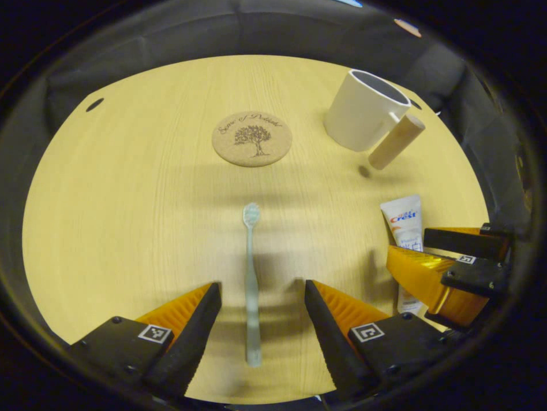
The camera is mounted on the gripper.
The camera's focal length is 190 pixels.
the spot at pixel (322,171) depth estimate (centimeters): 19
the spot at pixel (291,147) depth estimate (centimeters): 20
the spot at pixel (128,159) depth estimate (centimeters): 17
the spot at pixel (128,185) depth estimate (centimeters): 16
